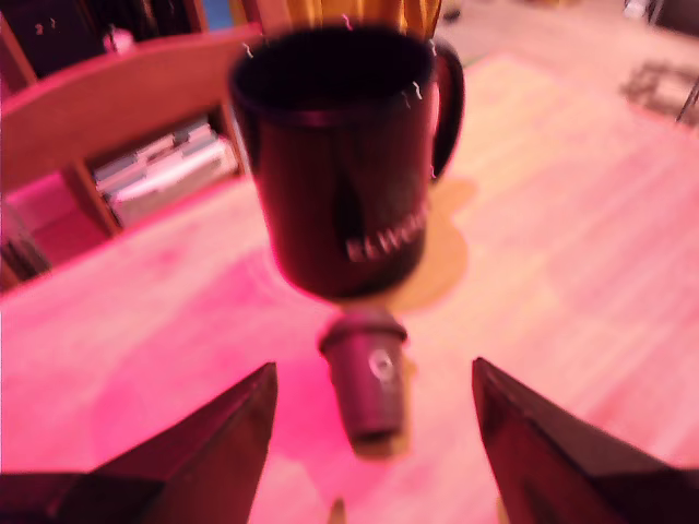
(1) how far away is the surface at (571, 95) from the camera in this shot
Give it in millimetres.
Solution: Depth: 346 millimetres.
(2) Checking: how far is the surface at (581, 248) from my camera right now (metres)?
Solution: 0.249 metres from the camera.
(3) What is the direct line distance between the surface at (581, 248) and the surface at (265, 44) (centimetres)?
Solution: 17.9 centimetres or so.
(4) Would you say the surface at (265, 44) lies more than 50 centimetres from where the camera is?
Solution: Nope.
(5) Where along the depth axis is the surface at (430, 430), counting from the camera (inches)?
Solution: It's 7.5 inches away.
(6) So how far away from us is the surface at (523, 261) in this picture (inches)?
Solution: Depth: 9.7 inches.
